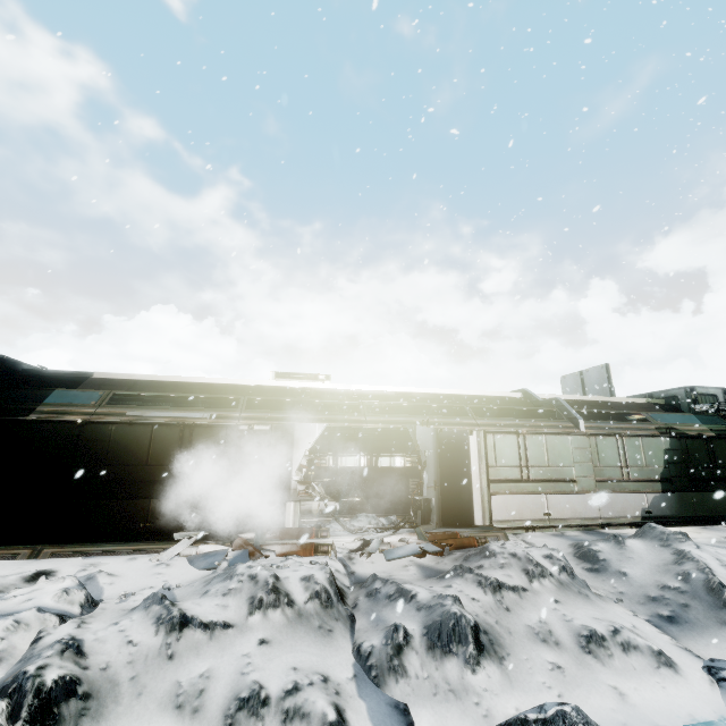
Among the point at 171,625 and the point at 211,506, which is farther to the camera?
the point at 211,506

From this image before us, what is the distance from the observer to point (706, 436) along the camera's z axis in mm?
12602

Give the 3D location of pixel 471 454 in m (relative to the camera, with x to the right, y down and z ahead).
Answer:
(3.24, 2.73, 10.86)

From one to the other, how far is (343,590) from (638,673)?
440 cm

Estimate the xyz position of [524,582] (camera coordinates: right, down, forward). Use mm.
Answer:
(2922, 3968, 6562)

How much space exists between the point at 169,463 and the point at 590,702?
906 centimetres

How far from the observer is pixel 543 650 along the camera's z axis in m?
5.23

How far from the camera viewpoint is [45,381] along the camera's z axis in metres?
11.2

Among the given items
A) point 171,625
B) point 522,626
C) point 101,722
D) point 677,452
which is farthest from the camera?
point 677,452

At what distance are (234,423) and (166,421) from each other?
68.1 inches

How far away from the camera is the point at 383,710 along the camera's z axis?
4191 millimetres

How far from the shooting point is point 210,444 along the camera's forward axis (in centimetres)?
934

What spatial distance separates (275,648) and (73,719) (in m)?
2.07

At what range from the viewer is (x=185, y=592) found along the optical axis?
5.94m

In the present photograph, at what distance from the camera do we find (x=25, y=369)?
11648 millimetres

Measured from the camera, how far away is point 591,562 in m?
8.33

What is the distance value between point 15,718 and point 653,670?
7.56 m

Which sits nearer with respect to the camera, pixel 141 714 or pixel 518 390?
pixel 141 714

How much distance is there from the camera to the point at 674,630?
6180mm

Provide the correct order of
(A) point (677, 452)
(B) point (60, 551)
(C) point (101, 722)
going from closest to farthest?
(C) point (101, 722) < (B) point (60, 551) < (A) point (677, 452)

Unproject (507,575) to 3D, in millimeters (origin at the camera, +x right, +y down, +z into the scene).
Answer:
(2643, 3886, 6633)

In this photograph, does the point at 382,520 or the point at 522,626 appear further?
the point at 382,520

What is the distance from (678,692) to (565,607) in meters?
1.56
